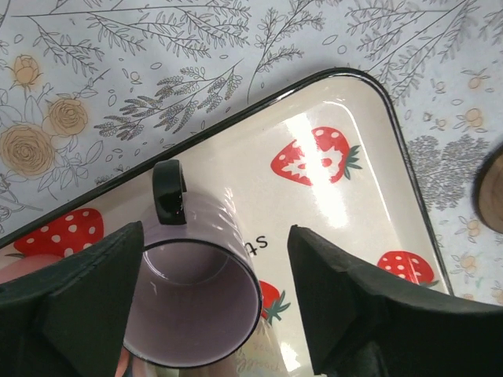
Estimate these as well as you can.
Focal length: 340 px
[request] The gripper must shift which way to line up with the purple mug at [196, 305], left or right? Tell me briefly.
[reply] Left, that's it.
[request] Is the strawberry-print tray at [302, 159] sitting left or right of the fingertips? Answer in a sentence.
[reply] For the strawberry-print tray at [302, 159], it's right.
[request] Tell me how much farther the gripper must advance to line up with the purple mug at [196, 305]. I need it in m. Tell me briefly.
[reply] The purple mug at [196, 305]: 0.015 m.
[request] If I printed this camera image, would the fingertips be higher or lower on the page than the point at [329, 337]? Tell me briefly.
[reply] The fingertips are higher in the camera image.
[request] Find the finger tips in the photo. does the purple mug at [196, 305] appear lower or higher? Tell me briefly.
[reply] The purple mug at [196, 305] is lower in the photo.
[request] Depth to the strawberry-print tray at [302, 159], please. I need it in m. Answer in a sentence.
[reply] The camera is 0.257 m from the strawberry-print tray at [302, 159].
